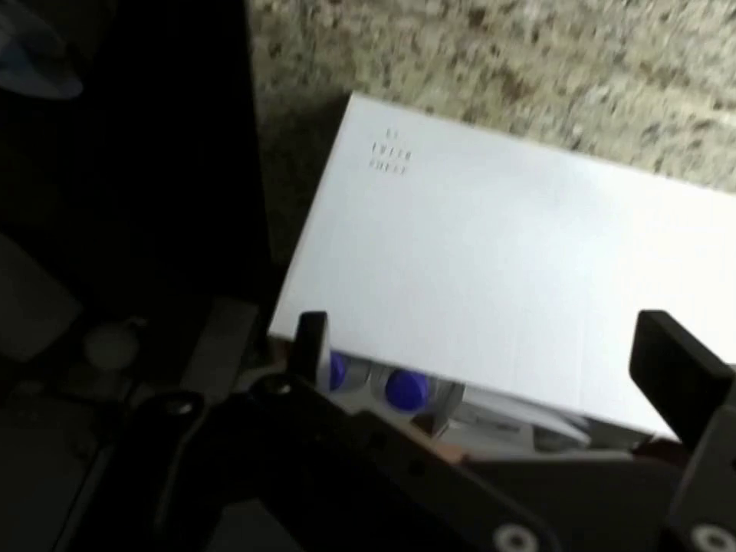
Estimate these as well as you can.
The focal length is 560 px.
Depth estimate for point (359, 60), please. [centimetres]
49.7

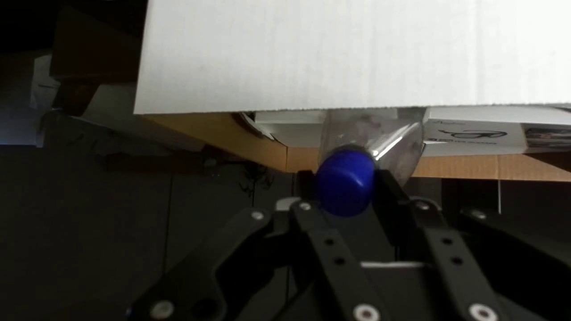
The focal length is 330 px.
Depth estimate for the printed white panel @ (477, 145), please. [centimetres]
36.5

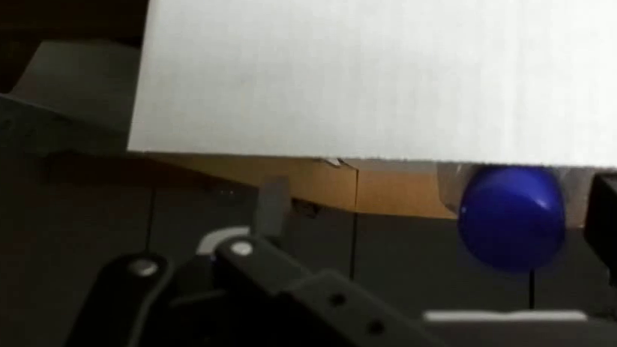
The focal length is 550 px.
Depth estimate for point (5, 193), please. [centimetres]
414.9

